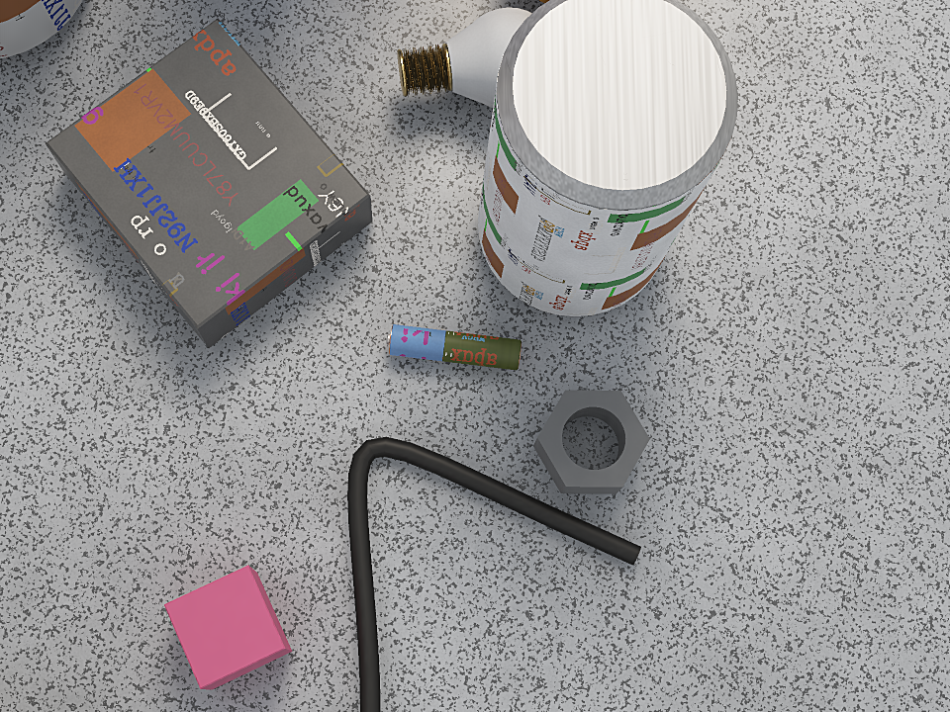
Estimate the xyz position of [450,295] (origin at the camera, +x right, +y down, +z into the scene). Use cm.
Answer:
(-0.8, -2.1, 50.9)

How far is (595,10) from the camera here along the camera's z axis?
40.2 cm

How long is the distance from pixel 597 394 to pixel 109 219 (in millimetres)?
169

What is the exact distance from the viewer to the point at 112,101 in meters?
0.489

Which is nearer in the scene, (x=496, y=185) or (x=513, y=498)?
(x=496, y=185)

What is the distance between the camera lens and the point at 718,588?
49.0 centimetres

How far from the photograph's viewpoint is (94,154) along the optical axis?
48.5cm

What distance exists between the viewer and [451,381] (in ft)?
1.647

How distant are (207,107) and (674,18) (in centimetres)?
16.8

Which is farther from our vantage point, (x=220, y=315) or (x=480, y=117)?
(x=480, y=117)

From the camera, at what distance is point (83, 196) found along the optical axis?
51.1 cm

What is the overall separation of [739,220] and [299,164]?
15.5 centimetres

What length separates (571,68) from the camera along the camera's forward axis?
39.8 centimetres

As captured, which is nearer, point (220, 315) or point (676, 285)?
point (220, 315)

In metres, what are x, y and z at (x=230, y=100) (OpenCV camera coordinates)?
(-0.081, -0.085, 0.491)

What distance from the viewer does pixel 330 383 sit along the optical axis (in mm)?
500

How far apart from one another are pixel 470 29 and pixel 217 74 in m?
0.087
